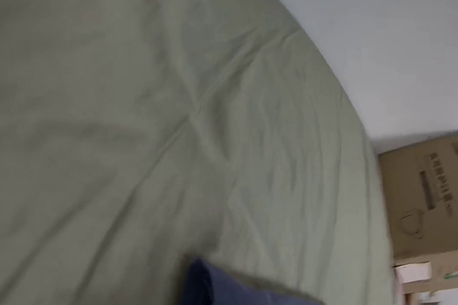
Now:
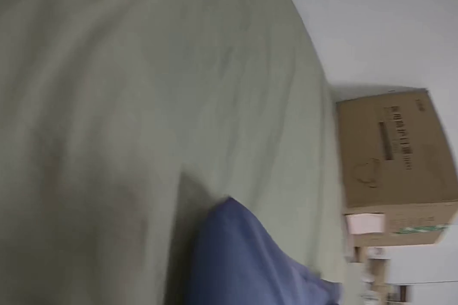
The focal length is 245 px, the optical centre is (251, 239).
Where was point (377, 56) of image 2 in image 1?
[411, 107]
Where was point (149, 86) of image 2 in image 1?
[250, 226]
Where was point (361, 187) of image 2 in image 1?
[407, 239]
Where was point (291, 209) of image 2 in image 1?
[343, 281]
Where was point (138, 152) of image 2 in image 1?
[250, 275]
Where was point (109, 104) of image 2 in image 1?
[232, 247]
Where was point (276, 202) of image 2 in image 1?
[331, 280]
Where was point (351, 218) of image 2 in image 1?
[400, 269]
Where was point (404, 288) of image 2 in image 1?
out of view
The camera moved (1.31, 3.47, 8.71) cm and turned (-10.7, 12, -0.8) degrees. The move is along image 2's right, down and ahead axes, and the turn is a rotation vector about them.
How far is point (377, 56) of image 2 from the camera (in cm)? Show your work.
In image 1: (411, 107)
Lens distortion: too large to triangulate
Estimated depth: about 75.8 cm
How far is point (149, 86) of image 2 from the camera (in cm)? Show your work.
In image 1: (250, 226)
Lens distortion: too large to triangulate
Estimated depth: about 11.1 cm
